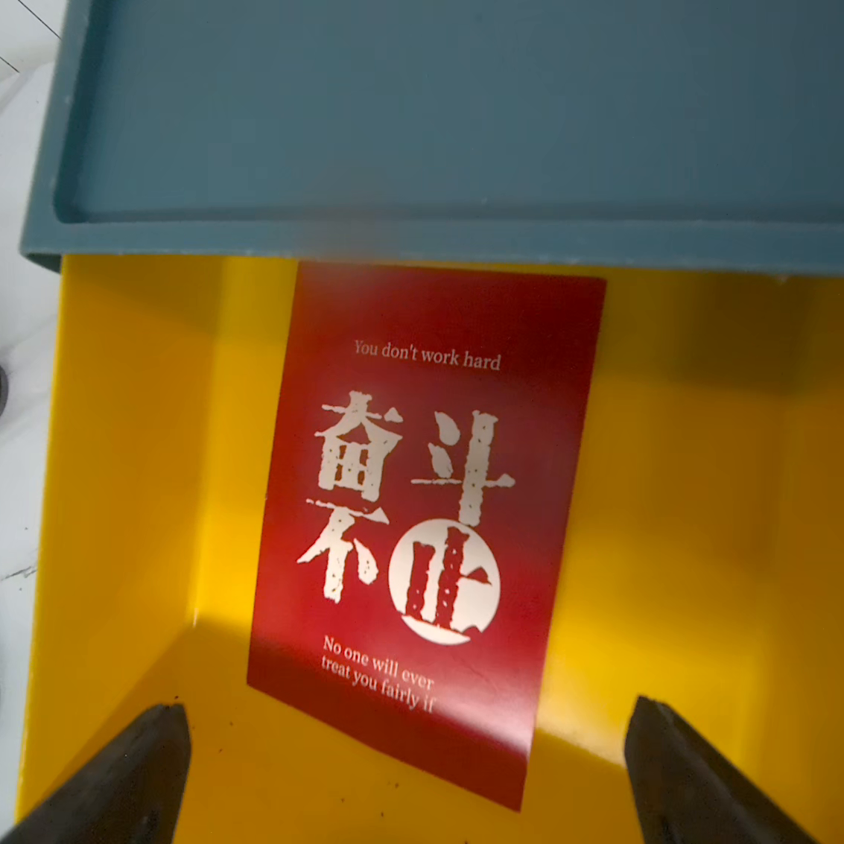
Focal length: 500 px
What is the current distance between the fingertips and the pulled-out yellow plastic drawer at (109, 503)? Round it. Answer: Around 12 centimetres
